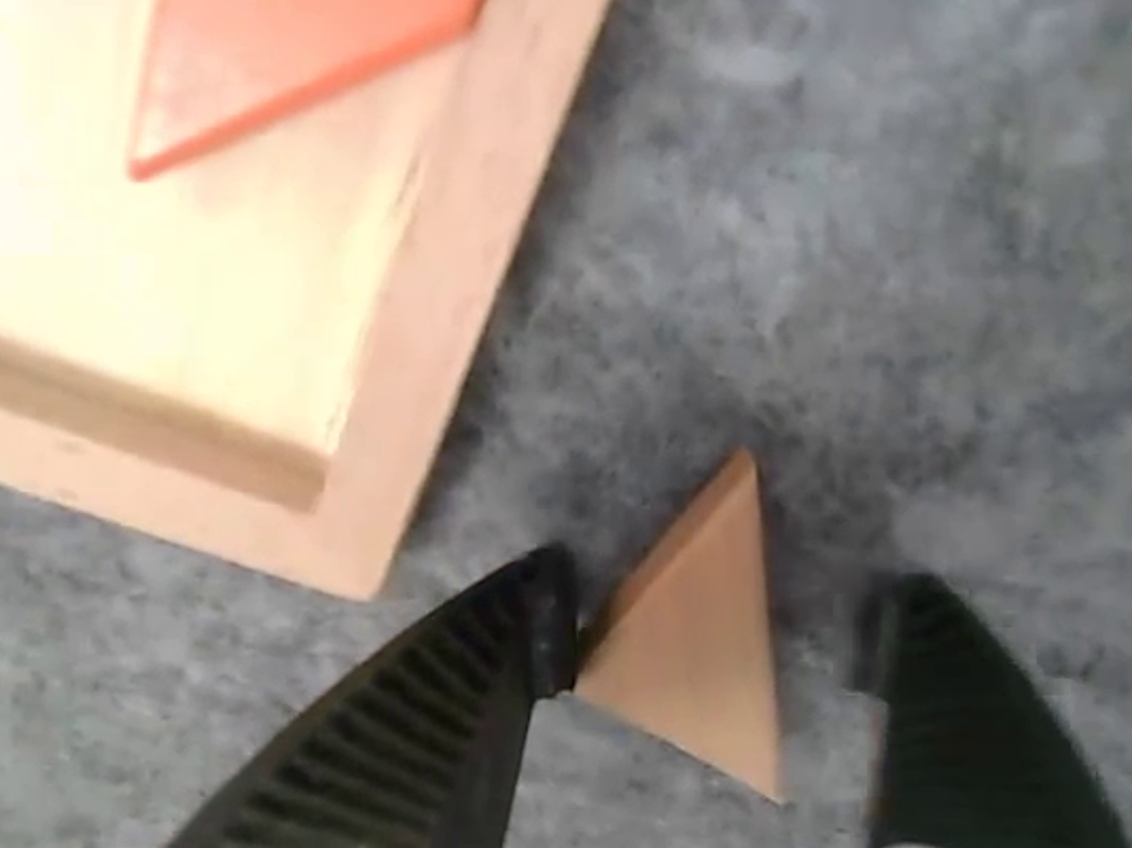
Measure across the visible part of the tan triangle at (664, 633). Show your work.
Actual size: about 2.1 cm
Edge pixels: (594, 640), (767, 625)
Size in pixels = sqrt((767 - 594)^2 + (640 - 625)^2) = 174 px
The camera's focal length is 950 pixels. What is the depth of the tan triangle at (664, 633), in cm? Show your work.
Distance from the camera = focal length * actual size / size in pixels = 950 * 2.1 / 174 = 11.5 cm
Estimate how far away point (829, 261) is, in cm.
10.1
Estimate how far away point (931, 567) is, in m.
0.118
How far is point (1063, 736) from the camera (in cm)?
9.1
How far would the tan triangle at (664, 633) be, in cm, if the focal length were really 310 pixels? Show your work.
Distance from the camera = focal length * actual size / size in pixels = 310 * 2.1 / 174 = 3.7 cm
